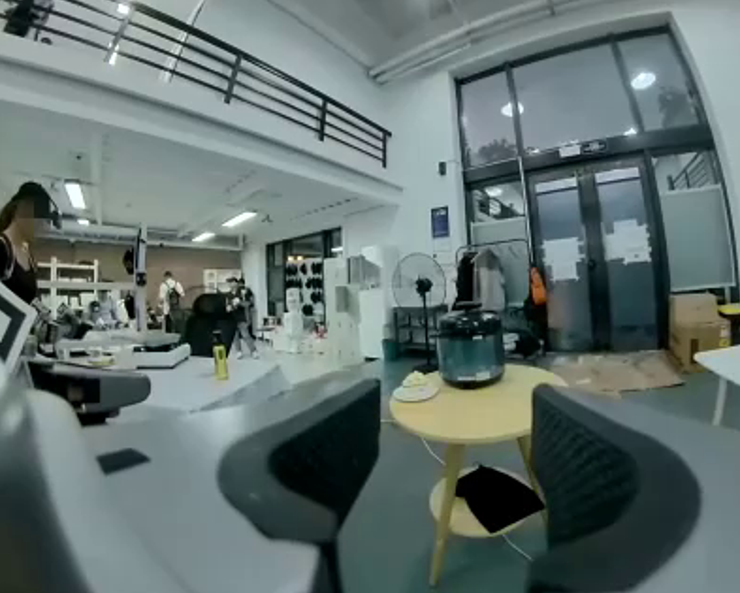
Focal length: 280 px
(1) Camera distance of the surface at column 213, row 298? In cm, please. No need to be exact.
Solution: 193cm.
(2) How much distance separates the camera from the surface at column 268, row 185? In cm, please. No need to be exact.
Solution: 407cm.
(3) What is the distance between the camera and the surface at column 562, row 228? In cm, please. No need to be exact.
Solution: 298cm.
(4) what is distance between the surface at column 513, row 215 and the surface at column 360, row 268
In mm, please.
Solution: 2419mm.
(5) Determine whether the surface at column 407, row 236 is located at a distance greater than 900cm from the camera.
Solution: No.
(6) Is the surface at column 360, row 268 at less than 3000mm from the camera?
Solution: No.
